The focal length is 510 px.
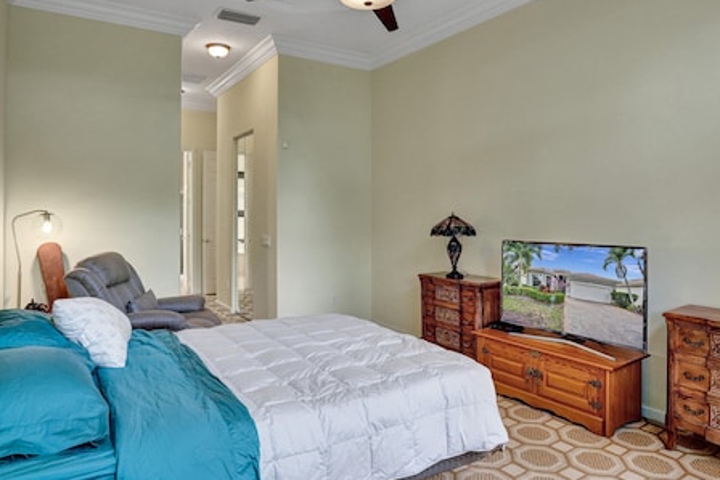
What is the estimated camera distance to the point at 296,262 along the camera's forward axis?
555 centimetres

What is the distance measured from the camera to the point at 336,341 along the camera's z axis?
117 inches

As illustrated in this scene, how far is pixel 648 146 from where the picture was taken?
10.8 ft

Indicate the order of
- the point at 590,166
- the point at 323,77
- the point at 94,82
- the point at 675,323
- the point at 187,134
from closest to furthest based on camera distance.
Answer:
the point at 675,323
the point at 590,166
the point at 94,82
the point at 323,77
the point at 187,134

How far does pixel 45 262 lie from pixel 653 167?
14.7 ft

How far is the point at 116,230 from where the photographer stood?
452cm

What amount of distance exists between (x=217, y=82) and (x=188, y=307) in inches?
149

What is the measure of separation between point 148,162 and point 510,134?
323cm

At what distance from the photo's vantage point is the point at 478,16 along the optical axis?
4.40 meters

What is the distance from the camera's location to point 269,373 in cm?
243

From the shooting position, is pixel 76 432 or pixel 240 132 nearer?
pixel 76 432

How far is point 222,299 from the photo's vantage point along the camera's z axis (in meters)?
7.33

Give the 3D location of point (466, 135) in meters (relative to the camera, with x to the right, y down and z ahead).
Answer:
(0.98, -0.97, 4.64)

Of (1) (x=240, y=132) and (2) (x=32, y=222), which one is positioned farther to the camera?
(1) (x=240, y=132)

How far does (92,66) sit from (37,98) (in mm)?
521

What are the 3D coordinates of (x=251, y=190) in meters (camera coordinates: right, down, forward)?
(-1.32, -0.62, 6.17)

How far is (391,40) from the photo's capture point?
17.3 ft

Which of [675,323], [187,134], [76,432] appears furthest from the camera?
[187,134]

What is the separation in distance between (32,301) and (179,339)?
1914mm

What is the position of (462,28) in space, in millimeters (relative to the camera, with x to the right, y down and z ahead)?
(943, -1969, 4606)

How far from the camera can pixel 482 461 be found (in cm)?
288

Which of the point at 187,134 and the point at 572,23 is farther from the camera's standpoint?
the point at 187,134

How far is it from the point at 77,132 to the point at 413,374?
364 centimetres
